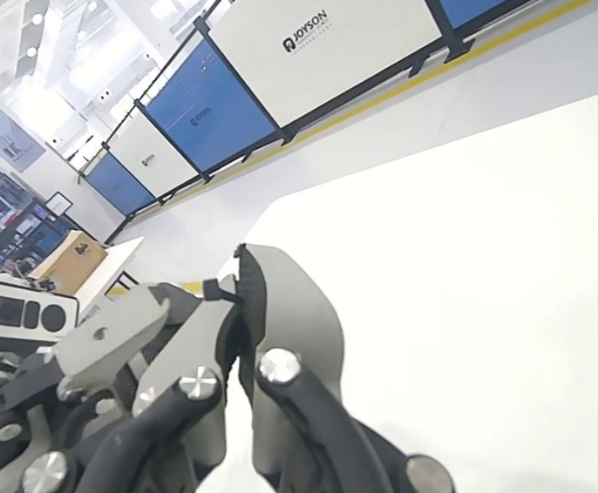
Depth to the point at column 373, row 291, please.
About 39 centimetres from the camera.
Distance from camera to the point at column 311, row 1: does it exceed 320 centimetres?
nope
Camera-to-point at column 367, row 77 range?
Roughly 262 centimetres from the viewpoint.
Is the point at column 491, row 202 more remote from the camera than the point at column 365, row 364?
yep
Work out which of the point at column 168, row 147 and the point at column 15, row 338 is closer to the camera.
The point at column 15, row 338, by the look of it.
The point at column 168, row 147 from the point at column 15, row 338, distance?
Approximately 386 centimetres.
